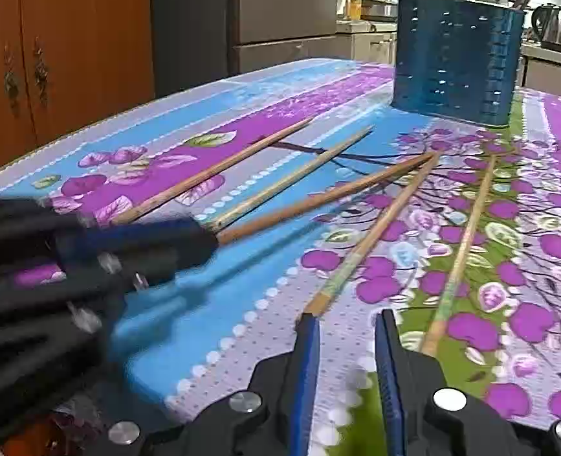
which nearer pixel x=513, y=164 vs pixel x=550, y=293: pixel x=550, y=293
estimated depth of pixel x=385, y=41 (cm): 211.2
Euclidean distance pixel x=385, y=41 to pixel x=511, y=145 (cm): 207.9
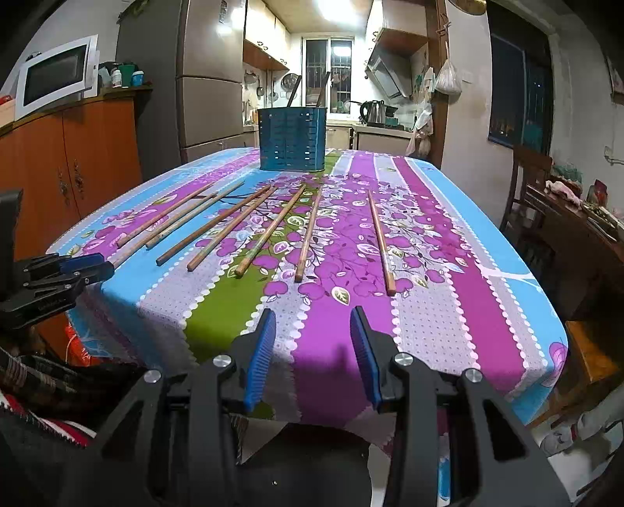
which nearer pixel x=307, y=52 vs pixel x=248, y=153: pixel x=248, y=153
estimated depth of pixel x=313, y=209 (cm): 31.1
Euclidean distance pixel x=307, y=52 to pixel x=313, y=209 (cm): 388.1
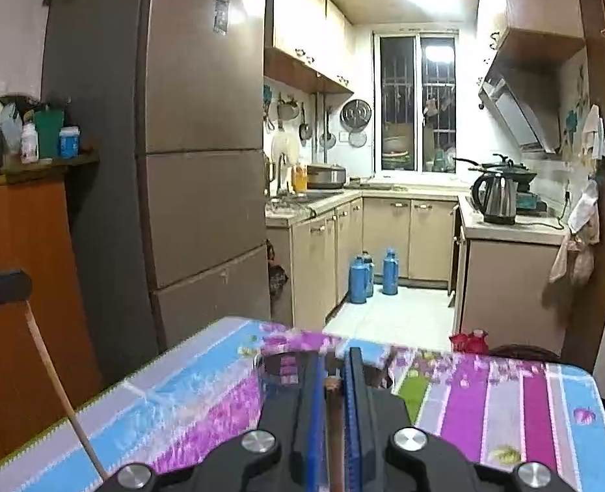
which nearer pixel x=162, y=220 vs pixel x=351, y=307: pixel x=162, y=220
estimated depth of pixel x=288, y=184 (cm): 301.7
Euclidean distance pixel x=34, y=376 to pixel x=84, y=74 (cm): 86.8
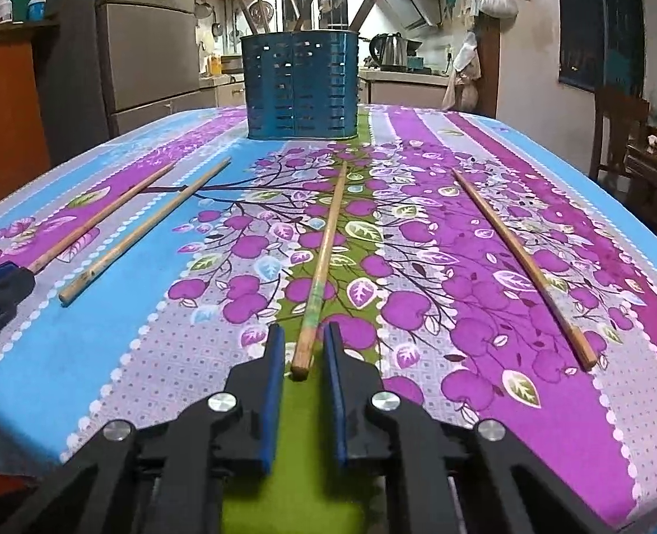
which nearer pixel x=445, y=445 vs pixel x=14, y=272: pixel x=445, y=445
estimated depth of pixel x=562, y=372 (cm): 11.5
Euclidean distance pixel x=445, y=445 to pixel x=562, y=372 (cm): 8.5
